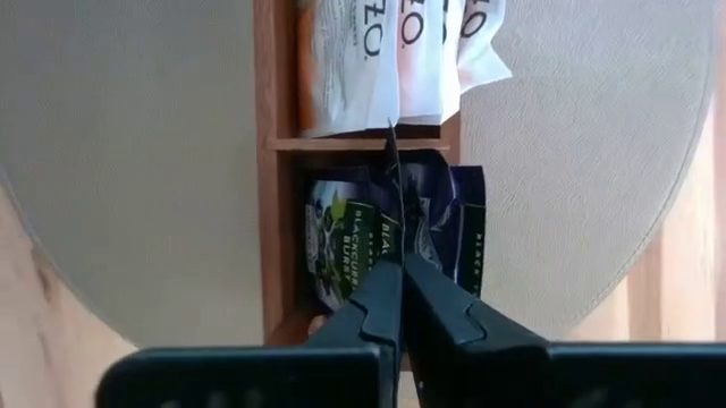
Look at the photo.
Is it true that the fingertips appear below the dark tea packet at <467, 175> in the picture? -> yes
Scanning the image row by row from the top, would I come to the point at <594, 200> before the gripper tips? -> yes
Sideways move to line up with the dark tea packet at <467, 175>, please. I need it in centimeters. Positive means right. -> 2.1
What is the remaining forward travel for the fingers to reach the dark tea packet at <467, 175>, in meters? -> 0.018
